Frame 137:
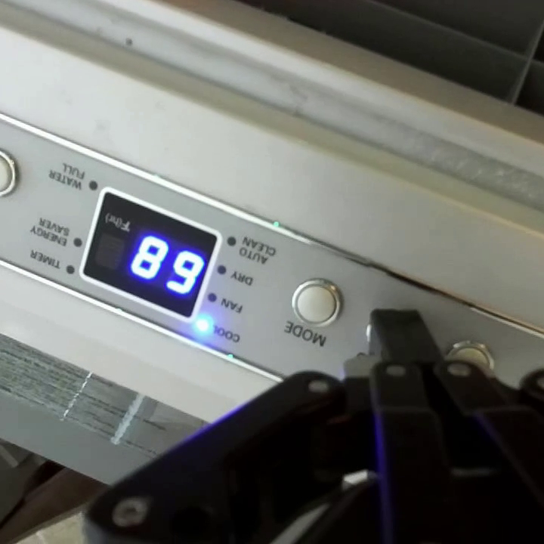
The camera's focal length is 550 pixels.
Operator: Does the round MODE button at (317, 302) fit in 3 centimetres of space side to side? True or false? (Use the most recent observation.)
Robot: true
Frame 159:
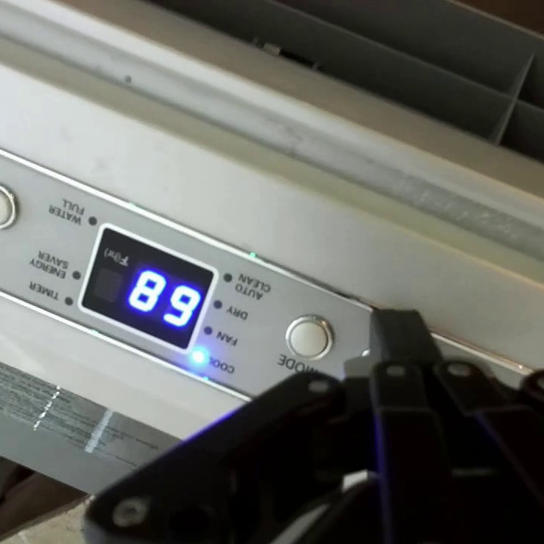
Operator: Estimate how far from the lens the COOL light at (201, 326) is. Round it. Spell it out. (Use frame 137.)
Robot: eighteen centimetres
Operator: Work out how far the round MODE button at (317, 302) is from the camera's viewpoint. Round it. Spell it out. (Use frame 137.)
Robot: eighteen centimetres
